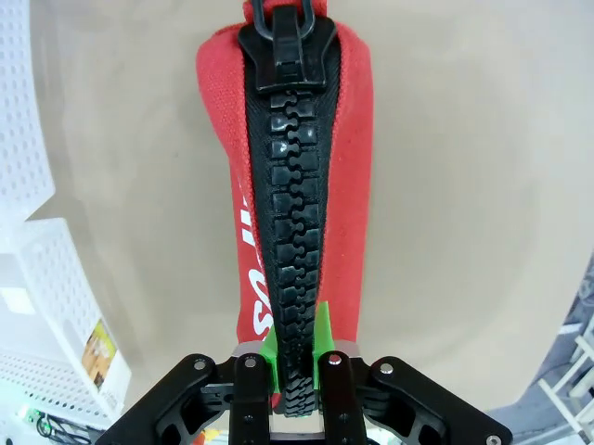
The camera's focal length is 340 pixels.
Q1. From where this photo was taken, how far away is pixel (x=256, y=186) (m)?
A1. Its depth is about 0.093 m.

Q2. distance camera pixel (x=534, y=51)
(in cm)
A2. It's 17.5 cm away.

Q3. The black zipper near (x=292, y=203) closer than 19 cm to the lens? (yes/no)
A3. Yes

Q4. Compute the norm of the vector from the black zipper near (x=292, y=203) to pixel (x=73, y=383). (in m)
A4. Roughly 0.377 m.

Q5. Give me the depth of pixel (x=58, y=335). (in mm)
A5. Roughly 201 mm from the viewpoint.

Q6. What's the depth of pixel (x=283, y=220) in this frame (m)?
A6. Roughly 0.093 m from the viewpoint.

